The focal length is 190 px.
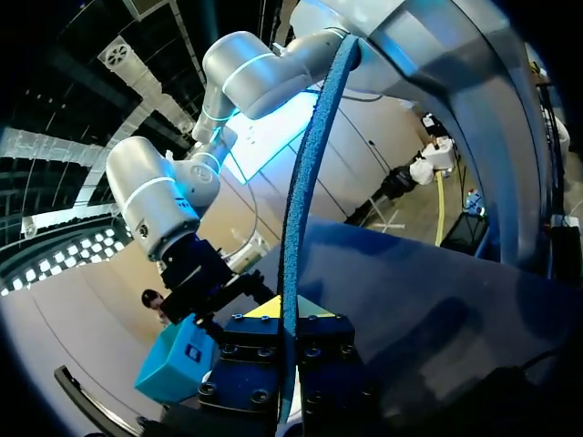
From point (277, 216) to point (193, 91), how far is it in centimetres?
434.8

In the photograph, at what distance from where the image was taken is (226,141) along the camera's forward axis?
0.574 metres

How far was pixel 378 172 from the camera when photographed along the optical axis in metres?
2.213

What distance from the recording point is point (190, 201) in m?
0.293

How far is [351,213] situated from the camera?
2.326 meters

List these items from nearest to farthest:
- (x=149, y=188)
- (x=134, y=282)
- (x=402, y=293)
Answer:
(x=149, y=188), (x=402, y=293), (x=134, y=282)

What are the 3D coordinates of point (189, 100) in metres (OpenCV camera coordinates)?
(-2.685, -3.288, 3.885)

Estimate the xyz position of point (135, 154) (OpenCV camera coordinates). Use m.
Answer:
(-0.223, -0.099, 0.198)

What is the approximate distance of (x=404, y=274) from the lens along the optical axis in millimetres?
300

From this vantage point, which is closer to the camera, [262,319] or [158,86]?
[262,319]

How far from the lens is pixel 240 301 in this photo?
0.735 metres

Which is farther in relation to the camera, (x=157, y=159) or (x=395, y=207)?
(x=395, y=207)

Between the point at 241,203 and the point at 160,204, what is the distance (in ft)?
6.822

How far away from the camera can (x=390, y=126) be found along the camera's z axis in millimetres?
2055

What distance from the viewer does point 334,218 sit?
91.69 inches

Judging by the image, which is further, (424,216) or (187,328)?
(424,216)

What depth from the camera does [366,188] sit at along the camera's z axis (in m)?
2.258

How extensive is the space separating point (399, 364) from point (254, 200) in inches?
81.27

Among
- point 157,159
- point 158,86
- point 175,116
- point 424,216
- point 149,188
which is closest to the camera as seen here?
point 149,188

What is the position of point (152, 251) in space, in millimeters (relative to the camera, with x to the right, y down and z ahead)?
(-169, 35, 191)

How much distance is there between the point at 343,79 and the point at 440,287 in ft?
1.005

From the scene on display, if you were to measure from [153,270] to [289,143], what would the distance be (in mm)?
2459

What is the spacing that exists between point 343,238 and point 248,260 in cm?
148.9
